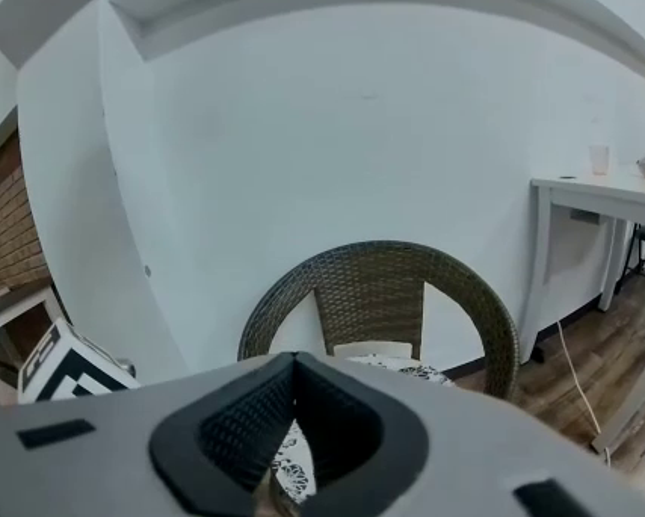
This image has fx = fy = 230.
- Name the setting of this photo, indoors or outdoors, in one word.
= Indoors
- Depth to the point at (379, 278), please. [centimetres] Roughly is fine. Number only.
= 59
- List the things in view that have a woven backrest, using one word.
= Chair
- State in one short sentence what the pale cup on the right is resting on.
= The cup is on the tall white table.
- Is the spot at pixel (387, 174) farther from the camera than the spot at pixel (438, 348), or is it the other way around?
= spot at pixel (438, 348)
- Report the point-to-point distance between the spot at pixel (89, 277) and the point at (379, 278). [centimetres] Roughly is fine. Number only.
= 77
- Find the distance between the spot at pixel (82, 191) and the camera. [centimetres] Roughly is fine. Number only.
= 35
